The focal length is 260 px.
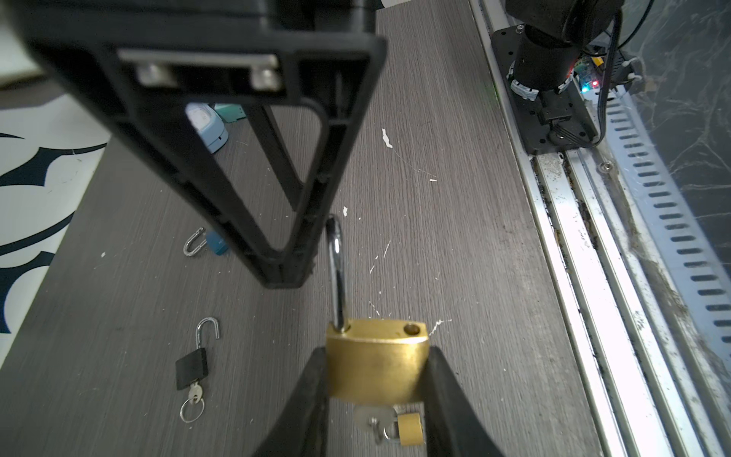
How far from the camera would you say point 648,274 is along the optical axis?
22.8cm

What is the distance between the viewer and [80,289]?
1.231 feet

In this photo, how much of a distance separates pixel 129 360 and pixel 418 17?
24.73 inches

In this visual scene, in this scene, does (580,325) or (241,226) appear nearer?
(241,226)

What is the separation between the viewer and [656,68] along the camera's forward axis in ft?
0.97

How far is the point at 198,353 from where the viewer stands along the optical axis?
286 millimetres

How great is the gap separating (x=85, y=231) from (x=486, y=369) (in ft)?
2.03

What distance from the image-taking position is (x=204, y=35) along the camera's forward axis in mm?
51

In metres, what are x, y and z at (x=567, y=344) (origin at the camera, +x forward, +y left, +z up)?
(0.225, -0.170, -0.104)

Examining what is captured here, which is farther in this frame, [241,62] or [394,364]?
[394,364]

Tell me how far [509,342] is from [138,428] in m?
0.40

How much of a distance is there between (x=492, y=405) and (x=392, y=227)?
0.18 metres

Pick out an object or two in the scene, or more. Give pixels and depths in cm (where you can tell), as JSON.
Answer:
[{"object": "brass padlock", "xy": [376, 371], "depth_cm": 8.7}, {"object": "blue padlock", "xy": [215, 243]}]

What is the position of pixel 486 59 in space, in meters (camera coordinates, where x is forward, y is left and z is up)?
(0.371, -0.161, 0.216)

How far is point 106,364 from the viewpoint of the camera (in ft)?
1.04

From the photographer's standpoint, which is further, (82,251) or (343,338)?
(82,251)

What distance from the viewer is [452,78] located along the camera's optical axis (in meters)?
0.37

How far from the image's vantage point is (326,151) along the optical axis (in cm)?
7.4
